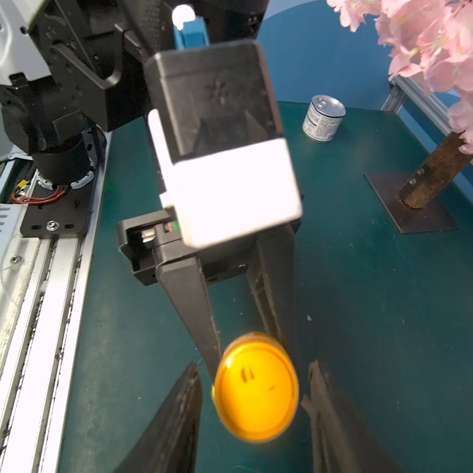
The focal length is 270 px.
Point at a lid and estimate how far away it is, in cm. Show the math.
Position in the image: (254, 387)
Edge pixels: (214, 402), (296, 374)
Span in pixels = √((296 - 214)² + (402 - 374)²) = 87 px
True span ≈ 3.3 cm
Distance from the camera = focal length × true span / span in pixels = 270 × 3.3 / 87 = 10.2 cm
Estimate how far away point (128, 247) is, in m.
0.170
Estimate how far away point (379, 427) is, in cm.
29.7
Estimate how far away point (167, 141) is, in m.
0.072
